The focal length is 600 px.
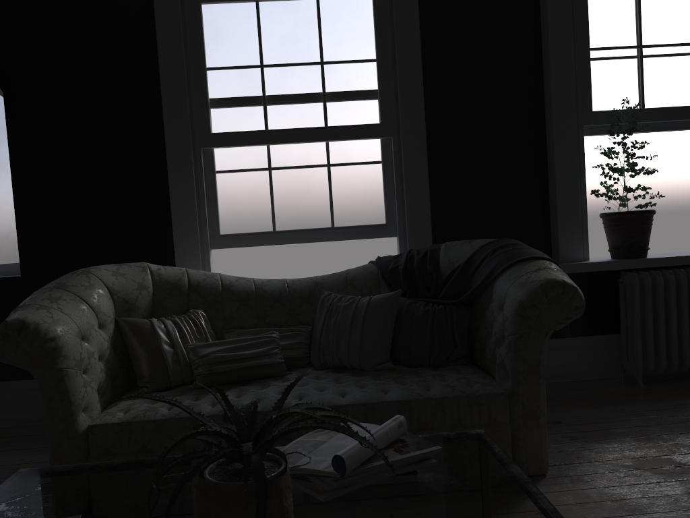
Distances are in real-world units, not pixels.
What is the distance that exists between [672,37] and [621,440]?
302 centimetres

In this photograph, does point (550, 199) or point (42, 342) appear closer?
point (42, 342)

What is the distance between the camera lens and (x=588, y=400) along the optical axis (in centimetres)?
401

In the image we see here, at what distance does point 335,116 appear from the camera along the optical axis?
14.1ft

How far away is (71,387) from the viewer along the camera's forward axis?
2.76m

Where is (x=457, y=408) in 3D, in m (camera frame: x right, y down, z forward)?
(0.53, 0.65, 2.83)

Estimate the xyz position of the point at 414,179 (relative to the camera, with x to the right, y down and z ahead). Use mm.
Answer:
(501, -659, 4292)

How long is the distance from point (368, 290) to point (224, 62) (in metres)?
1.95

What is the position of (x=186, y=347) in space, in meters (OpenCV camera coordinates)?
(-0.86, 0.42, 3.27)

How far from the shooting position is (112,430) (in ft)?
9.08

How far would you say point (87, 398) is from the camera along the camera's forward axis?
112 inches

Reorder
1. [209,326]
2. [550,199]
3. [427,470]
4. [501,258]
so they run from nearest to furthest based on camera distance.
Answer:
[427,470] < [501,258] < [209,326] < [550,199]

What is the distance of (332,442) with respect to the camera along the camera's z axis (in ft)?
5.18

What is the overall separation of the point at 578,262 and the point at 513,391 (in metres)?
1.78

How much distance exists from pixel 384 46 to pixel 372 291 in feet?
5.92

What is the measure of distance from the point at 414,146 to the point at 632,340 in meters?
2.09

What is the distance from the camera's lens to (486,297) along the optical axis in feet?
10.9

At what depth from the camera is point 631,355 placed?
14.1 ft

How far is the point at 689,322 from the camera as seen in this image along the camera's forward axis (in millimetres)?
4312

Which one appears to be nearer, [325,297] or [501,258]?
[501,258]

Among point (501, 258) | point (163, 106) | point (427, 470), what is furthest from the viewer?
point (163, 106)

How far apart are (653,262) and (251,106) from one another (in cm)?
308

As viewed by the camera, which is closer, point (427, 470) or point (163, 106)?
point (427, 470)
